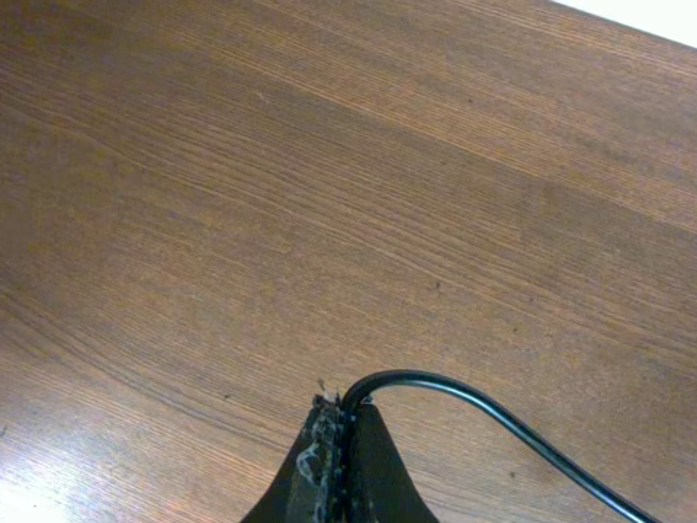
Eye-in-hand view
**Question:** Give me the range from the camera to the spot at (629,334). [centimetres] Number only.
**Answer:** 34.5

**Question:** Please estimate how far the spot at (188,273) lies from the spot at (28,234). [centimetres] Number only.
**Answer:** 13.6

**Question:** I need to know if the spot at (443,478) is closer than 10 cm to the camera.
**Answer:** no

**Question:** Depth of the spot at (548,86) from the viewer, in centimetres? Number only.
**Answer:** 37.5

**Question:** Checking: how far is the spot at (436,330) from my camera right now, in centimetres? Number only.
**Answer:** 35.2

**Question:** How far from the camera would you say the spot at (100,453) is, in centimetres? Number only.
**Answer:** 35.1

